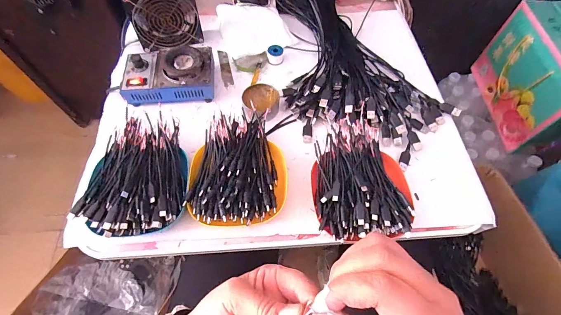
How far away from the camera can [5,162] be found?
1.073 meters

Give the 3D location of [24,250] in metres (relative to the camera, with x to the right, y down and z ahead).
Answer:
(-0.813, 0.295, 0.954)

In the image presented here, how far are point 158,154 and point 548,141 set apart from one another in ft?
2.952

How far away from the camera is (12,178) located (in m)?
1.097

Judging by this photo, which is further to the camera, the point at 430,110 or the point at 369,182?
the point at 430,110

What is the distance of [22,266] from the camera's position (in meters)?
0.945

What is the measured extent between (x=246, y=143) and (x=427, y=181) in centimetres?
28.3

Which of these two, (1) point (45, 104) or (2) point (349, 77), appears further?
(1) point (45, 104)

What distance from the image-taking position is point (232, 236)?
414 mm

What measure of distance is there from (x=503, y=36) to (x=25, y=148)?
5.307 feet

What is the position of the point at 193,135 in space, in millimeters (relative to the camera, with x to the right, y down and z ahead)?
(-154, -40, 533)

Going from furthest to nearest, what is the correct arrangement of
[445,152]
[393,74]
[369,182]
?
[393,74] > [445,152] > [369,182]

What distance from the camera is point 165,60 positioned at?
1.679 ft

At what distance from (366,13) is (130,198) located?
1.945 ft

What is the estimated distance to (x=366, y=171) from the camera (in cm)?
41.0

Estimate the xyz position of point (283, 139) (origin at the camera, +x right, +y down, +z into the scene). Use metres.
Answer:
(0.004, -0.030, 0.496)

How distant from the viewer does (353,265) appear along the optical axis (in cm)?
18.0

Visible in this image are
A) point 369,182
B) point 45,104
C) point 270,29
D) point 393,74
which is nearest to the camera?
point 369,182

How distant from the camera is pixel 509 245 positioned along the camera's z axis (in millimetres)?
718

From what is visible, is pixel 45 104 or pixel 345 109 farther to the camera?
pixel 45 104

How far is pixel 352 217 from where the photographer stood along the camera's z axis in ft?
1.254

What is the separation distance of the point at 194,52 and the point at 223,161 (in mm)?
214

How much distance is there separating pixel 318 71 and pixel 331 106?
0.096m
